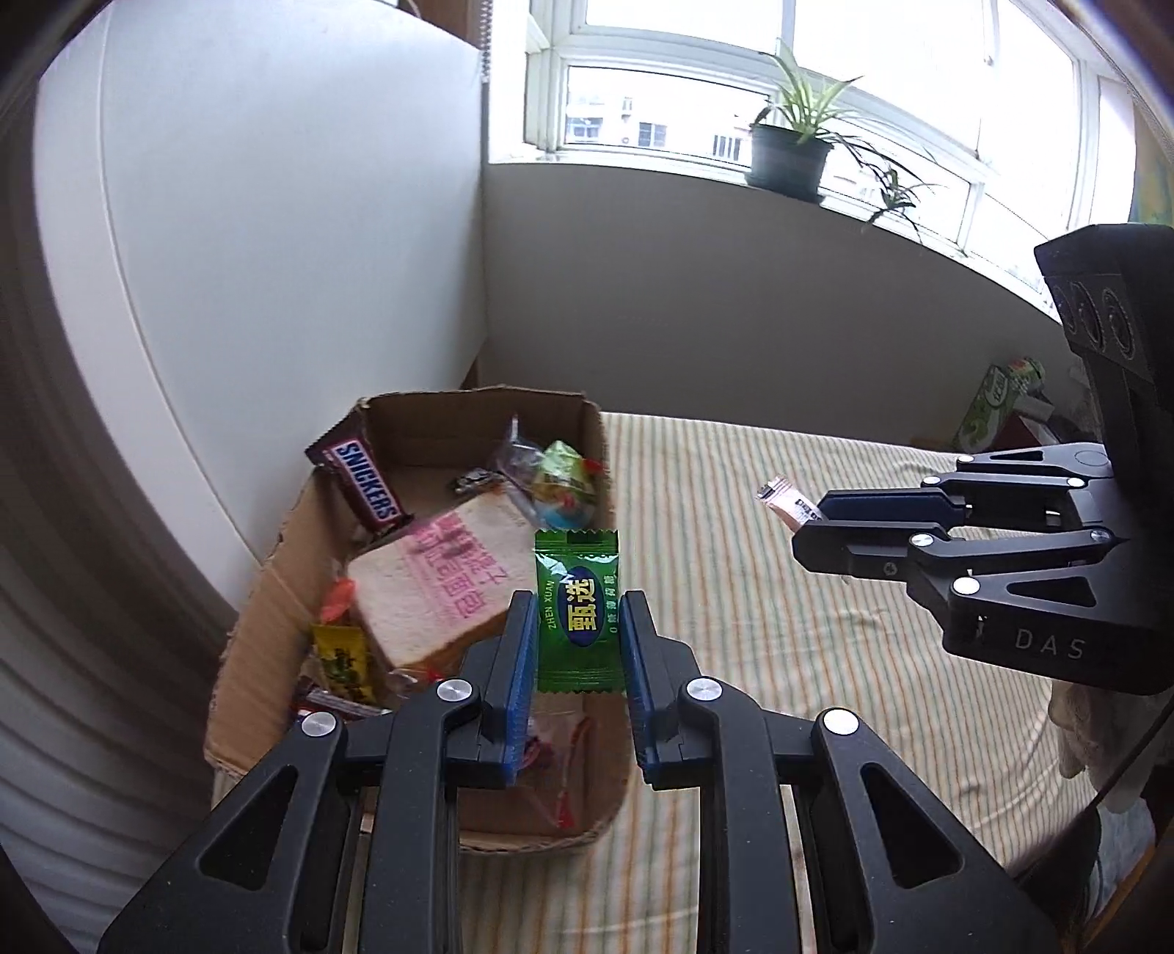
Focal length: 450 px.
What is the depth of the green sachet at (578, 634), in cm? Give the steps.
Actual size ≈ 4.3 cm
Edges: (577, 531), (580, 691)
Apparent size = √((580 - 577)² + (691 - 531)²) = 160 px
Distance = focal length · actual size / apparent size = 450 · 4.3 / 160 = 12.1 cm
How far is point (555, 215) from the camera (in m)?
0.613
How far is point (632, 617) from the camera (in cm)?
10.3
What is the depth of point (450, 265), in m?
0.520
